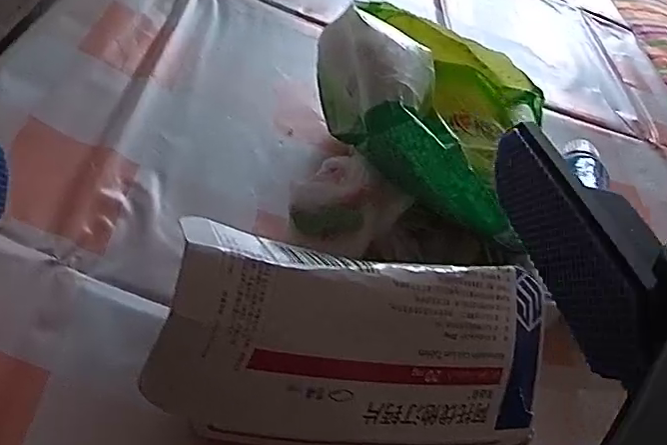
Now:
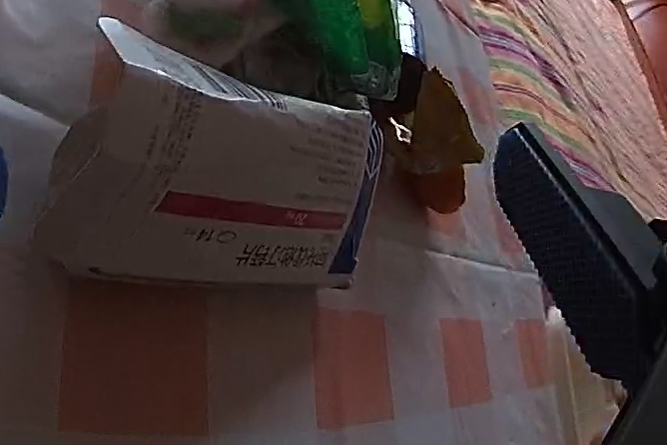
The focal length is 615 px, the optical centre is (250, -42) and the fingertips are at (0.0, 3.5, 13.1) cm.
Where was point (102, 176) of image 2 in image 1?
[182, 339]
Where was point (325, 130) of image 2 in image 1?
[437, 288]
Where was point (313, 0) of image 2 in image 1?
[424, 176]
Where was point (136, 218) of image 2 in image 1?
[228, 376]
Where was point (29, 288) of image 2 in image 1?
out of view
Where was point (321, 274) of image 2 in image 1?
[486, 431]
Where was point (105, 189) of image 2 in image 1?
[189, 351]
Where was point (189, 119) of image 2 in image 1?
[258, 285]
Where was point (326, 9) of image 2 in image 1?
[438, 181]
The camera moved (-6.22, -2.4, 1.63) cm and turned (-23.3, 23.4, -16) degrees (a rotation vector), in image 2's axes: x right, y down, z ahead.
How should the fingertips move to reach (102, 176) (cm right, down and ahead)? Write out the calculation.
Same point in image 1: (182, 339)
Lens distortion: significant, but it mostly cancels in the depth
Without the rotation = (182, 339) rotated by (23.3, -23.4, 16) degrees = (-143, 15)
Shift in x = -143 - 102 = -245 px
Pixels from centre = -143 - 250 = -393 px
Depth = (focal length × move right - pixels from centre × move ahead) / shift = (615 × (-6.22) - (-393) × 1.63) / (-245) = (-3825.3 - (-640.59)) / (-245) = -3184.71 / (-245) = 13.0 cm
Right of the camera ≈ -3.3 cm
Down from the camera ≈ 4.9 cm
From the fingertips = (right, down, depth) - fingertips = (-3.3, 4.9, 13.0) - (0.0, 3.5, 13.1) = (-3.3, 1.4, -0.1) cm
Between the fingers? maybe
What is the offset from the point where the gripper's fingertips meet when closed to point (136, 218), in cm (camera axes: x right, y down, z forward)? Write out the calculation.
Same point in image 1: (228, 376)
Lens distortion: significant, but it mostly cancels in the depth
Without the rotation = (228, 376) rotated by (23.3, -23.4, 16) degrees = (-97, 52)
Shift in x = -97 - 136 = -233 px
Pixels from centre = -97 - 250 = -347 px
Depth = (focal length × move right - pixels from centre × move ahead) / shift = (615 × (-6.22) - (-347) × 1.63) / (-233) = (-3825.3 - (-565.61)) / (-233) = -3259.69 / (-233) = 14.0 cm
Right of the camera ≈ -2.8 cm
Down from the camera ≈ 6.4 cm
From the fingertips = (right, down, depth) - fingertips = (-2.8, 6.4, 14.0) - (0.0, 3.5, 13.1) = (-2.8, 2.9, 0.9) cm
Between the fingers? no
